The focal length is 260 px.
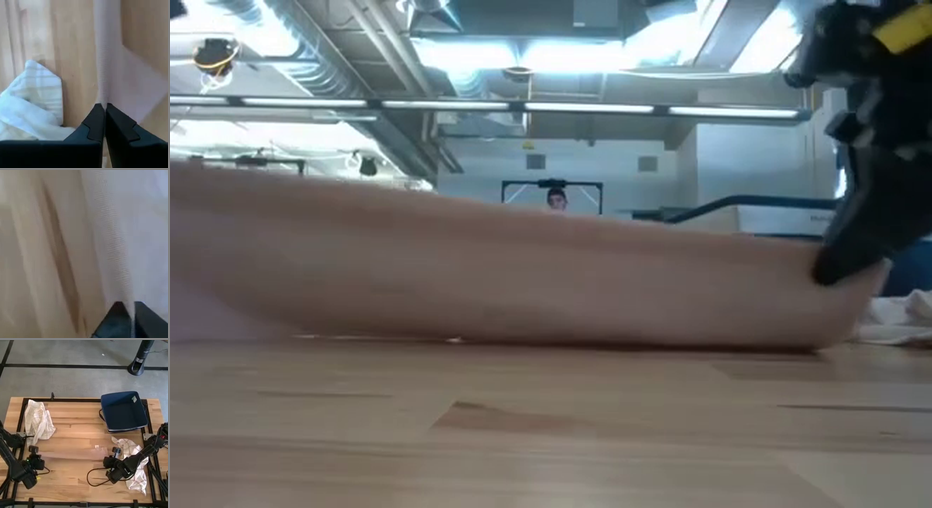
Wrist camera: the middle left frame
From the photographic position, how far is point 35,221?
157 millimetres

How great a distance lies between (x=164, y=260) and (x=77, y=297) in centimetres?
6.3

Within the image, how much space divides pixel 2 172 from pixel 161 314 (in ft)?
0.42

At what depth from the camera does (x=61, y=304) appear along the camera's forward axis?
0.15 meters

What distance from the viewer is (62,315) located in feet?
0.47

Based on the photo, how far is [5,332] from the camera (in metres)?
0.14

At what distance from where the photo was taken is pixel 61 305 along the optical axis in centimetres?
14.6

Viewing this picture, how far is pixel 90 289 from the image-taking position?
0.15 meters

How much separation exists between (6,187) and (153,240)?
0.10m

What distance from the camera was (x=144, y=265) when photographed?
16.2cm

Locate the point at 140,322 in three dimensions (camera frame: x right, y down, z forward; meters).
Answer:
(0.018, 0.022, 0.082)

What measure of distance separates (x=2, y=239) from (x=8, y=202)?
0.073 feet

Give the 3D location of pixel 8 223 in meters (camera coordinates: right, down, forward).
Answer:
(-0.042, -0.017, 0.152)

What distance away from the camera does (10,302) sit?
14.0cm

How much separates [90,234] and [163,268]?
0.171 ft

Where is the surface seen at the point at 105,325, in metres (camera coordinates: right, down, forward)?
(0.007, 0.022, 0.078)

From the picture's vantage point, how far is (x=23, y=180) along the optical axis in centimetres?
16.2

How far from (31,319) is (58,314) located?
1.5 cm
